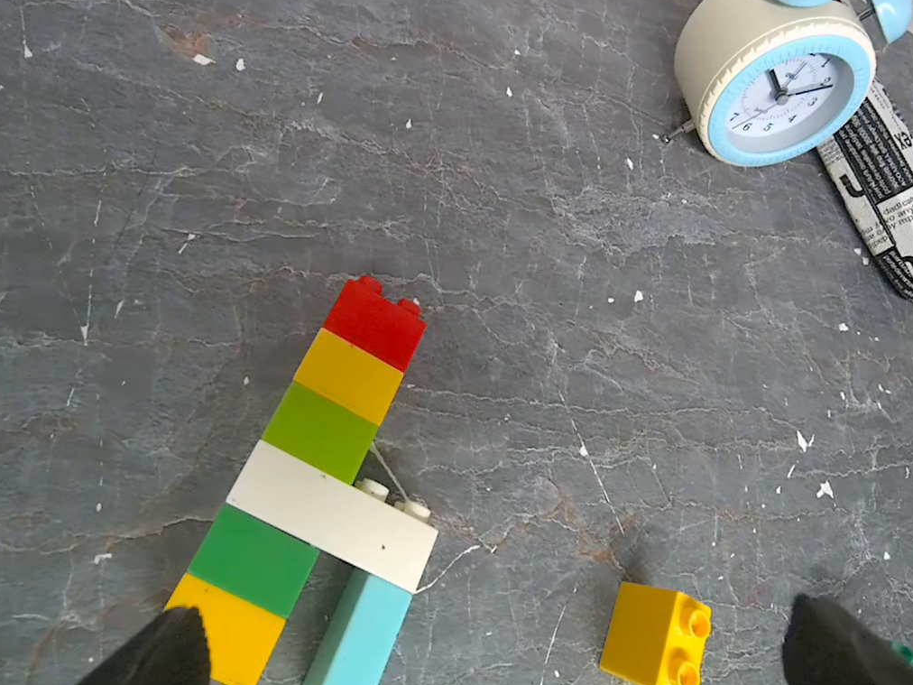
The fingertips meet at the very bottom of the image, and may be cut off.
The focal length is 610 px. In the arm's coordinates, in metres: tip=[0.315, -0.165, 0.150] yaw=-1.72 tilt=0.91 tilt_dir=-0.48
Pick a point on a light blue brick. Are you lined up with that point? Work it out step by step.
Light blue brick: pixel (346, 671)
Spot straight below the gripper: (365, 605)
Offset right in the image ~ -0.005 m
Offset up in the image ~ -0.017 m
Image right, in the arm's axes = (cos(yaw), sin(yaw)) = (cos(-1.72), sin(-1.72)) = (-0.149, -0.989)
Image up, in the arm's axes = (-sin(yaw), cos(yaw)) = (0.989, -0.149)
Move = offset right * image right + offset up * image up = -0.005 * (-0.149, -0.989) + (-0.017) * (0.989, -0.149) = (-0.016, 0.007) m
Target = tip + move = (0.315, -0.165) + (-0.016, 0.007) = (0.299, -0.158) m
Length of the move = sqrt((-0.016)**2 + 0.007**2) = 0.017 m
Lined up (within 0.02 m)? 0.017 < 0.02, so yes
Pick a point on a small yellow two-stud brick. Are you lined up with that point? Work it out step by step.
Small yellow two-stud brick: pixel (659, 630)
Spot straight below the gripper: (365, 605)
Offset right in the image ~ 0.105 m
Offset up in the image ~ -0.010 m
Image right, in the arm's axes = (cos(yaw), sin(yaw)) = (cos(-1.72), sin(-1.72)) = (-0.149, -0.989)
Image up, in the arm's axes = (-sin(yaw), cos(yaw)) = (0.989, -0.149)
Move = offset right * image right + offset up * image up = 0.105 * (-0.149, -0.989) + (-0.010) * (0.989, -0.149) = (-0.026, -0.102) m
Target = tip + move = (0.315, -0.165) + (-0.026, -0.102) = (0.289, -0.267) m
Length of the move = sqrt((-0.026)**2 + (-0.102)**2) = 0.105 m
Lined up (within 0.02 m)? 0.105 >= 0.02, so no
